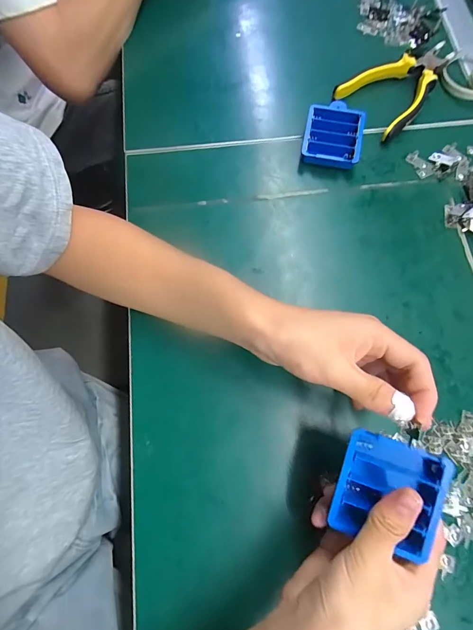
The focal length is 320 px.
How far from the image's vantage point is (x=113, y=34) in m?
0.40

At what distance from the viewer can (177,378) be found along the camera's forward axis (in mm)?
322

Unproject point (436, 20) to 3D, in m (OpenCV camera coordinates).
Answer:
(0.275, -0.405, 0.446)

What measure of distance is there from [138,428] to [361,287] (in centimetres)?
26.5

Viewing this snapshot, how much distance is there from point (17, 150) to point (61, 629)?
1.660 feet

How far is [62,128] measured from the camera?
61.9cm

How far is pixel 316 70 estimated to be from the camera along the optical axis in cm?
44.9

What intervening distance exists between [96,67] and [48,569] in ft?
1.98

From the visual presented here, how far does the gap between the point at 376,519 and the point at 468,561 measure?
0.486 ft

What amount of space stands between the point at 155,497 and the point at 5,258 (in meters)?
0.23

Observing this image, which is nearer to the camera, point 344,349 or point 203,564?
point 344,349

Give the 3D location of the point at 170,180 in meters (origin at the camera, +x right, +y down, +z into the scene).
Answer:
(-0.077, -0.158, 0.380)

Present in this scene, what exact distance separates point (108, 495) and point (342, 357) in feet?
1.29

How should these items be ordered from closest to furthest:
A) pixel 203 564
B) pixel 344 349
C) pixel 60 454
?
pixel 344 349
pixel 203 564
pixel 60 454

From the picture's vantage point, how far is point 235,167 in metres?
0.38

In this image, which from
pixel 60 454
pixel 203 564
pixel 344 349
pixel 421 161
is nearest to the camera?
pixel 344 349

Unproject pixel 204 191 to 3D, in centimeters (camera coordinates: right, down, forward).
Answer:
(-3.7, -14.3, 37.4)

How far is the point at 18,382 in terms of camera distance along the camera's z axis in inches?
10.28

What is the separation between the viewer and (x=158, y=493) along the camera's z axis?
11.08 inches

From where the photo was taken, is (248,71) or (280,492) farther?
(248,71)

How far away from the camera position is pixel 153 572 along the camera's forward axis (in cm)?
26.0

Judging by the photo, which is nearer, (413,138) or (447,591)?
(447,591)

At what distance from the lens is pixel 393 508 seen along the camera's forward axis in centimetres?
20.4
